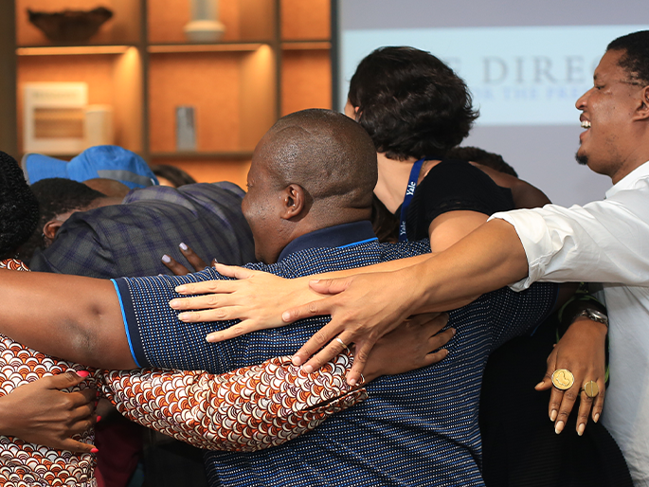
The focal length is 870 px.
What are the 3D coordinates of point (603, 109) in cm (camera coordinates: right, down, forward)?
(51, -25, 169)

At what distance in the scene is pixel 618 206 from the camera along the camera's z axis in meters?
1.48

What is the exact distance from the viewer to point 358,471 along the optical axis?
4.40 ft

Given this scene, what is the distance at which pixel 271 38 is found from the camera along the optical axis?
5.29 metres

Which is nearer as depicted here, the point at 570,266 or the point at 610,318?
the point at 570,266

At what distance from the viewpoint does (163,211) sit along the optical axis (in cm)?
166

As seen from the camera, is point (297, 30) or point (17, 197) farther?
point (297, 30)

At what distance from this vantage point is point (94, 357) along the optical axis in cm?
123

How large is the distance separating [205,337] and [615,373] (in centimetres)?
81

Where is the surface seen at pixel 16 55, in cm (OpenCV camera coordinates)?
(-194, -119, 528)

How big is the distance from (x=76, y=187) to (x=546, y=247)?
1.14 metres

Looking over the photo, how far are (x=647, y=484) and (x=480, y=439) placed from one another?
358 mm

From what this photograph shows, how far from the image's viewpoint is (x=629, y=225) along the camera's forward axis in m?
1.46

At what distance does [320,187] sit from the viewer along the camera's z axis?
4.56ft

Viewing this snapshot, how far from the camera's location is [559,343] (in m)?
1.62

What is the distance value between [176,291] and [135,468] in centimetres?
70

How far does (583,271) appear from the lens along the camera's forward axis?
1416 millimetres

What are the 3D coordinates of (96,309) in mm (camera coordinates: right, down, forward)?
(-325, 94, 1216)

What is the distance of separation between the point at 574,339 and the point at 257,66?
13.2 ft

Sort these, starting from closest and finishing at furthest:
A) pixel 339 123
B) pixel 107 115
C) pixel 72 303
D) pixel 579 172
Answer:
pixel 72 303 < pixel 339 123 < pixel 579 172 < pixel 107 115

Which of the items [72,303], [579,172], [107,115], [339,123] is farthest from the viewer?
[107,115]

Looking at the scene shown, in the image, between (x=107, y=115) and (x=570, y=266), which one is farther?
(x=107, y=115)

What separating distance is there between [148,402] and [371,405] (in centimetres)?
33
